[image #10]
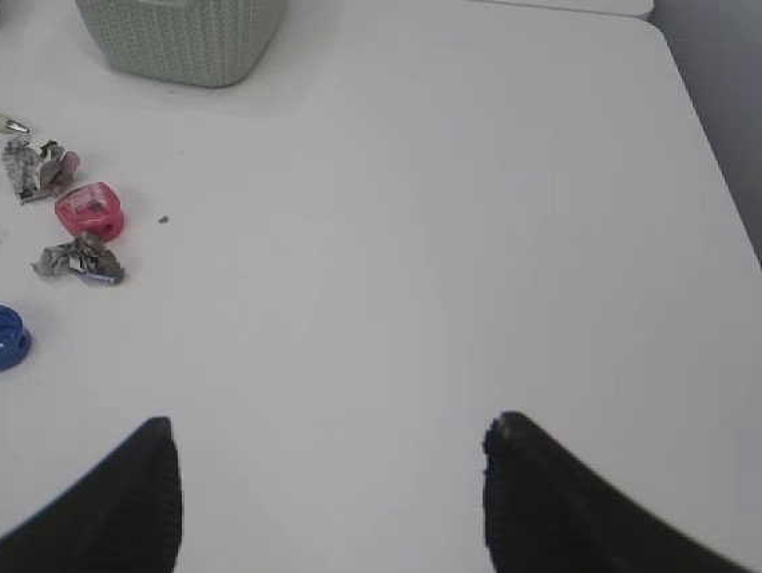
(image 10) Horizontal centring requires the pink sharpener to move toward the right.
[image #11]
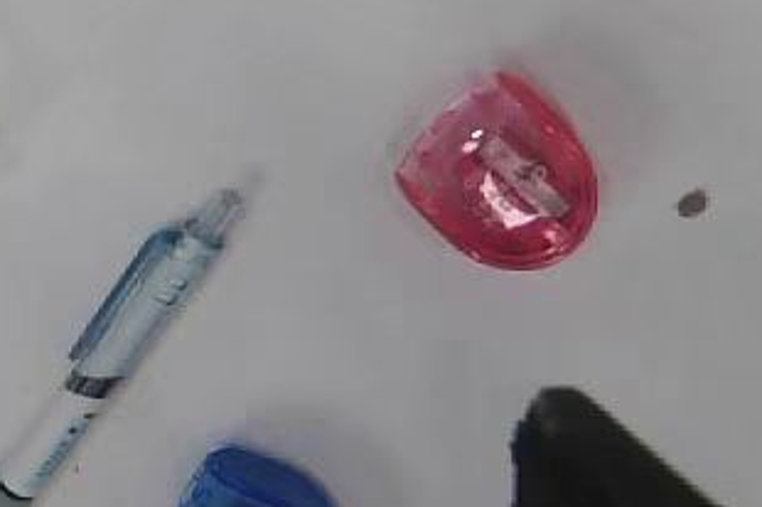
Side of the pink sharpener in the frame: right.
